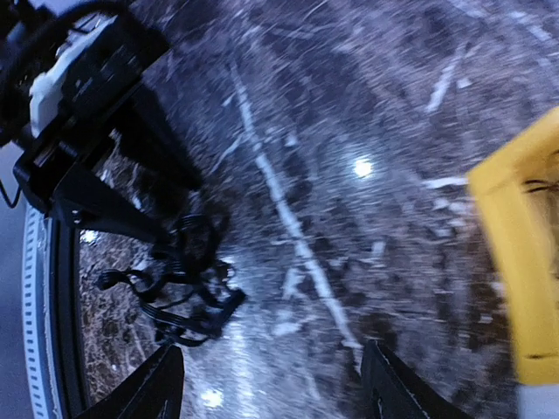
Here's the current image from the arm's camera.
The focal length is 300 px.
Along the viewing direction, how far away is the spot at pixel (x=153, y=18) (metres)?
about 0.327 m

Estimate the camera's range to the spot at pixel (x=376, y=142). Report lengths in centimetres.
about 18.7 cm

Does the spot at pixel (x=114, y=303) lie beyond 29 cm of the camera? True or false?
false

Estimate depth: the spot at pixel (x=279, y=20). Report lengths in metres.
about 0.248 m

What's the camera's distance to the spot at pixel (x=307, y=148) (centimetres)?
about 20.1 cm

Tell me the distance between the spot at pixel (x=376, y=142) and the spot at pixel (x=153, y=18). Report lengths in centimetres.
about 34.4 cm

